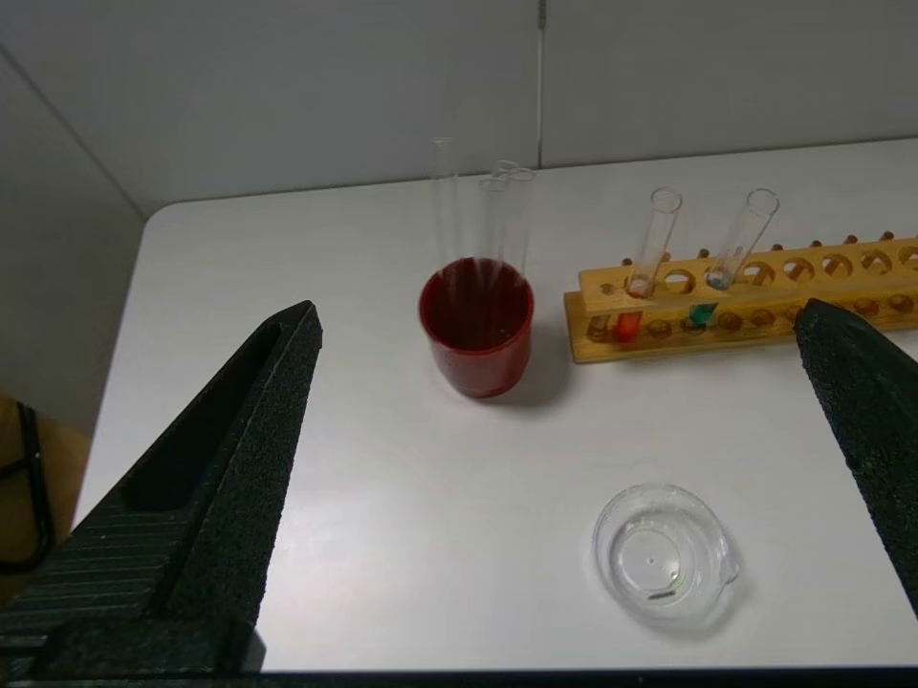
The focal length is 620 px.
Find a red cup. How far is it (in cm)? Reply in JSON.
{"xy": [475, 316], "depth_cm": 48.0}
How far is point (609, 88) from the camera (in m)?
0.546
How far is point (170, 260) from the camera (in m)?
0.593
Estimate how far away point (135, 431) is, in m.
0.505
